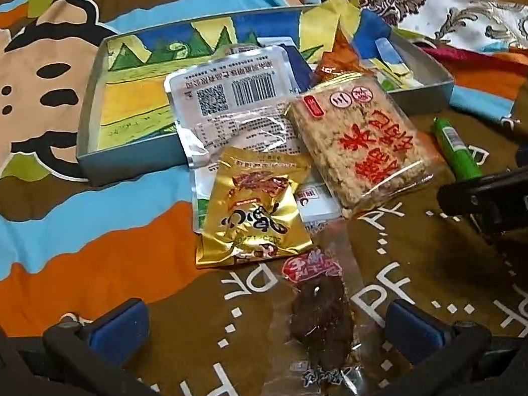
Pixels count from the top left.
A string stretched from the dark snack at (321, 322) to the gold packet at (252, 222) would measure 7.2cm.
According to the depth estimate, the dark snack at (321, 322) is 16.2cm from the camera.
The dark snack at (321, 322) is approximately 2.9cm in width.
